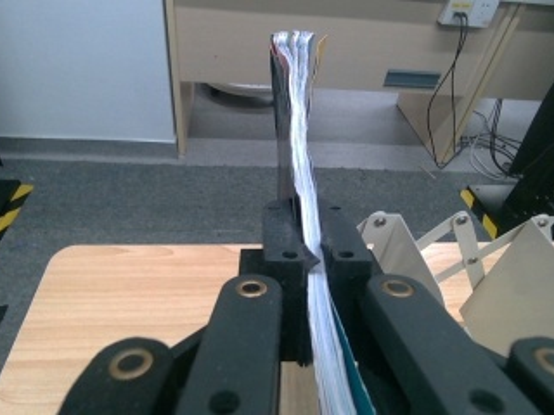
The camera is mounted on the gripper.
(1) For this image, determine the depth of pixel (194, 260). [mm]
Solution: 419
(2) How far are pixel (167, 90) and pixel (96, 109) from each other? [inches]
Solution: 11.7
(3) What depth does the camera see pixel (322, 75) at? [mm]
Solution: 1435
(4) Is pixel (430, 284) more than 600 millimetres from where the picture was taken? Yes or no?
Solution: no
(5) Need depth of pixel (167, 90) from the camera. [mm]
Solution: 1397
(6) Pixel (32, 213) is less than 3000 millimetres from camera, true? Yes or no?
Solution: yes
